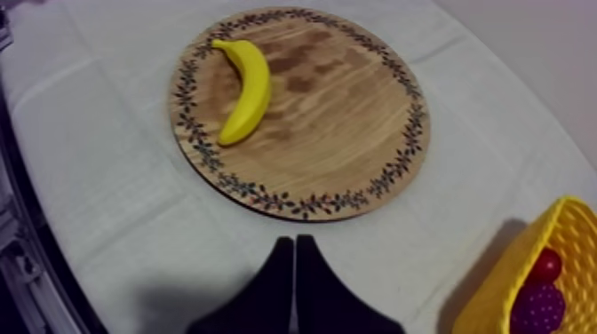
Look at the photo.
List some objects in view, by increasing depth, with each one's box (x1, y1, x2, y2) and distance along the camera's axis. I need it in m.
1. purple grape bunch: [510, 283, 566, 334]; 0.282 m
2. red fruit: [526, 248, 562, 283]; 0.312 m
3. yellow woven basket: [452, 196, 597, 334]; 0.313 m
4. yellow banana: [211, 40, 271, 146]; 0.355 m
5. round wooden board: [169, 7, 430, 222]; 0.378 m

